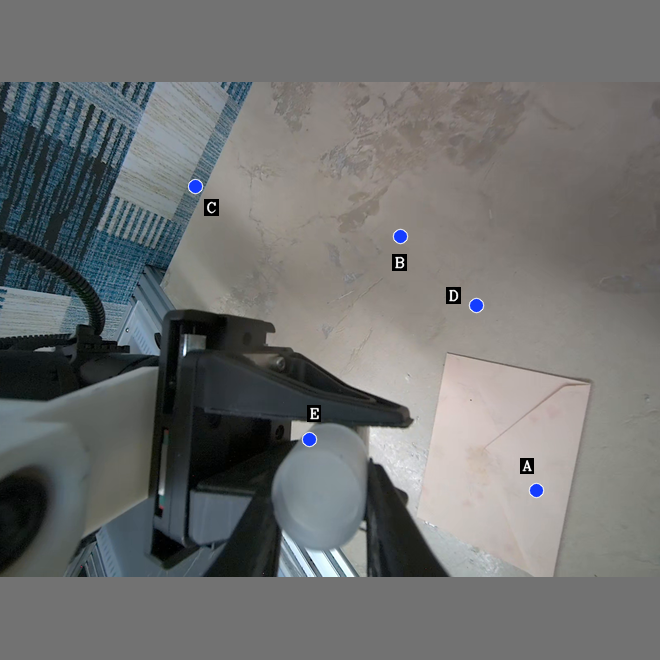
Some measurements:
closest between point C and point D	point D
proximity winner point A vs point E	point E
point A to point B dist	26 cm
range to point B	32 cm
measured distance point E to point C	64 cm
